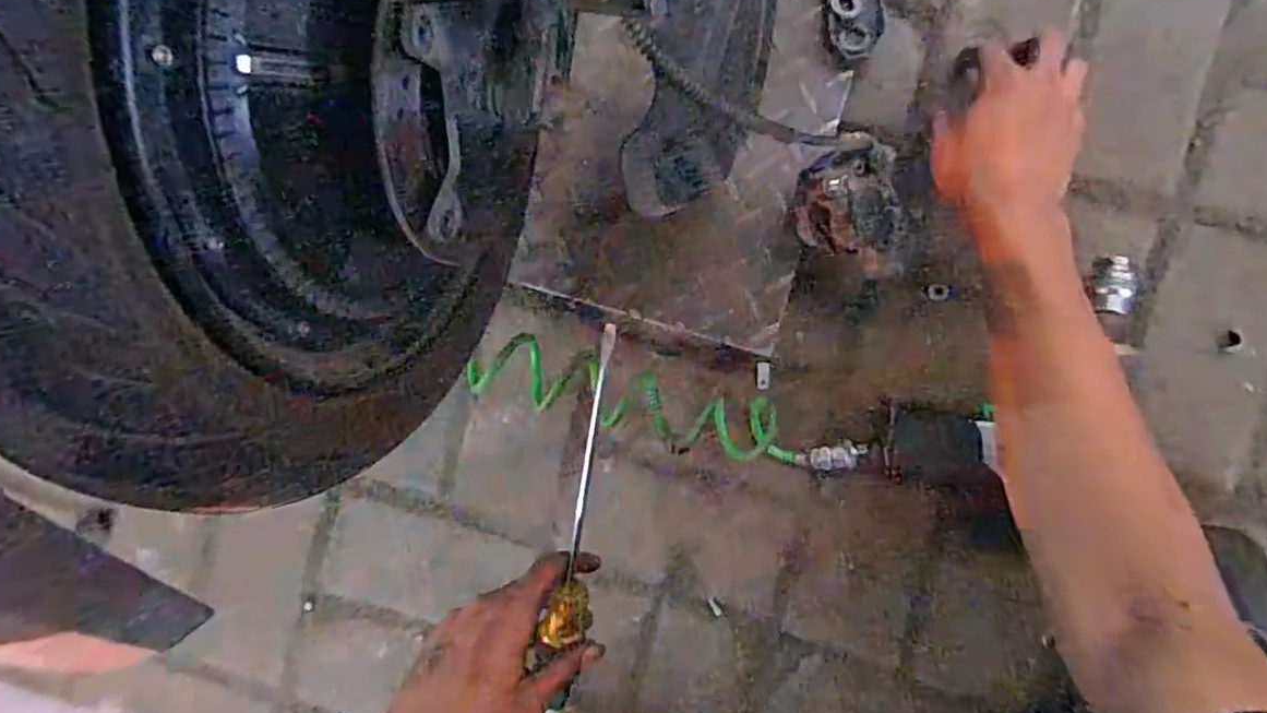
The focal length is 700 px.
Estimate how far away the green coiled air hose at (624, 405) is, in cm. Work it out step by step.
Edges: (470, 361), (804, 453)
Physical size ≈ 29.8 cm
Apparent size = √((804 − 470)² + (453 − 361)²) = 346 px
Depth = focal length × physical size / apparent size = 700 × 29.8 / 346 = 60.3 cm
